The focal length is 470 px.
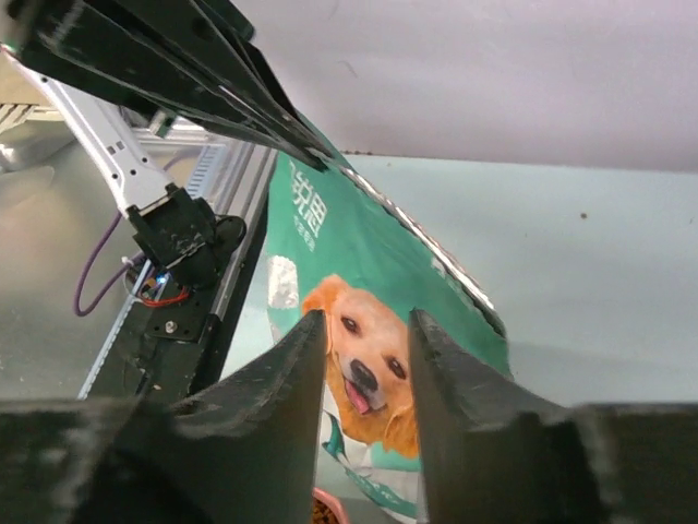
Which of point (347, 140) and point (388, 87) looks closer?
point (388, 87)

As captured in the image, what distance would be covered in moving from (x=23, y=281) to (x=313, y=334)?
71.2 centimetres

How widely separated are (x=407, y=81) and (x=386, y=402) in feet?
1.90

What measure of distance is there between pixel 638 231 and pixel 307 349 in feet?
2.19

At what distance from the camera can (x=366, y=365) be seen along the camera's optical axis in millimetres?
246

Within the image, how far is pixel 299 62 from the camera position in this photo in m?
0.71

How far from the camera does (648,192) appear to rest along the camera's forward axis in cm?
66.6

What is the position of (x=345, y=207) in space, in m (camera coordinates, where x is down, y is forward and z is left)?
(-0.027, 0.238, 0.002)

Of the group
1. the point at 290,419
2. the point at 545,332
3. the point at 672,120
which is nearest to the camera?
the point at 290,419

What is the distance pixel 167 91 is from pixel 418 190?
0.54 m

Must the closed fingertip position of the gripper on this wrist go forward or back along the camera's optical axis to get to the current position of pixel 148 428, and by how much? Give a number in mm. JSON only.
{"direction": "back", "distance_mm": 115}

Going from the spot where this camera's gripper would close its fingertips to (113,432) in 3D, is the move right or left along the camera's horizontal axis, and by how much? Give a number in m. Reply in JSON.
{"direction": "left", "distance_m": 0.023}

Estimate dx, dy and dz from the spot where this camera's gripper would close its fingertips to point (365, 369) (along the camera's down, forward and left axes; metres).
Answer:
(0.039, 0.098, -0.003)

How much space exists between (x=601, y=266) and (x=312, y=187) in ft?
1.62

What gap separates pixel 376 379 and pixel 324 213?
93mm

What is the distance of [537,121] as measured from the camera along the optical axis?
2.351 feet

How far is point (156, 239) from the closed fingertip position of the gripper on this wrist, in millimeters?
432

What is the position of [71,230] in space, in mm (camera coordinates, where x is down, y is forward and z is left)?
(-47, 719, 417)

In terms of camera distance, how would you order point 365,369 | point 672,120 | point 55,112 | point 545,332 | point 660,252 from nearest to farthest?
point 365,369
point 545,332
point 660,252
point 672,120
point 55,112

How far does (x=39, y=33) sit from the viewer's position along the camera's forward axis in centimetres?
17.2

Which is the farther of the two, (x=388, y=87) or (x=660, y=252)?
(x=388, y=87)

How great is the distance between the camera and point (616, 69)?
0.63 meters

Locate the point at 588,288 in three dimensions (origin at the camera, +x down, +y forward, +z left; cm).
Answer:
(3.4, 58.4, -30.6)

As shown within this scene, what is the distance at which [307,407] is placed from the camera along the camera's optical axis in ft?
0.28

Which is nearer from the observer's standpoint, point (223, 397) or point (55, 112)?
point (223, 397)

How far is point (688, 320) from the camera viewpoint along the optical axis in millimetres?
547

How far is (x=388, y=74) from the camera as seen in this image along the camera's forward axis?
0.70m
